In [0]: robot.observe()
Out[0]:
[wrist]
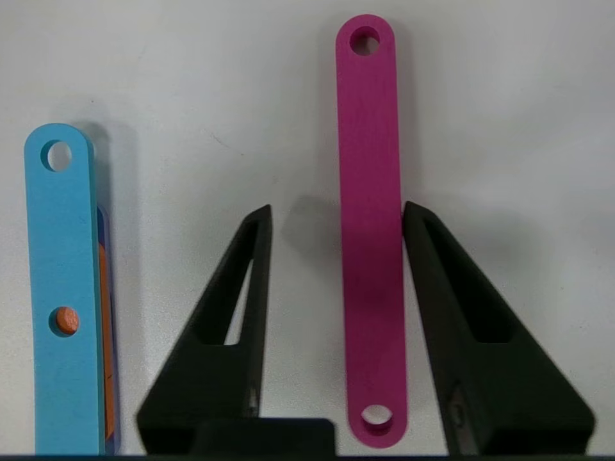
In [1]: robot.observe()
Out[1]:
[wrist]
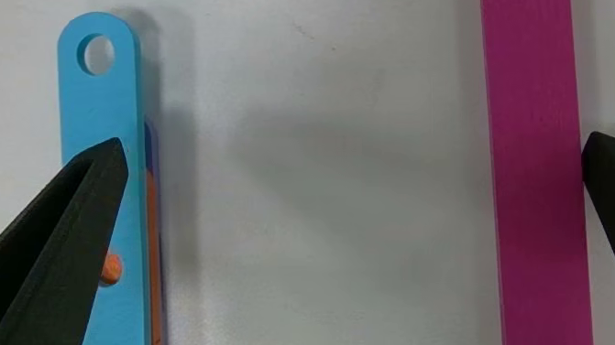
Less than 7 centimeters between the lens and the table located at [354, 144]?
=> no
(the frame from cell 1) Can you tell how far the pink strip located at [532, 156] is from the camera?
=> I'd say 12.5 centimeters.
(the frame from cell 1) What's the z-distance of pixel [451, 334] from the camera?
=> The depth is 13.5 centimeters.
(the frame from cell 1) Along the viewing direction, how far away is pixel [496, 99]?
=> It's roughly 12.6 centimeters from the lens.
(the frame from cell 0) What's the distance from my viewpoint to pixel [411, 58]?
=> Roughly 13.2 centimeters.
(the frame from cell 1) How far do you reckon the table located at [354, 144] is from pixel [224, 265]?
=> Close to 4.3 centimeters.
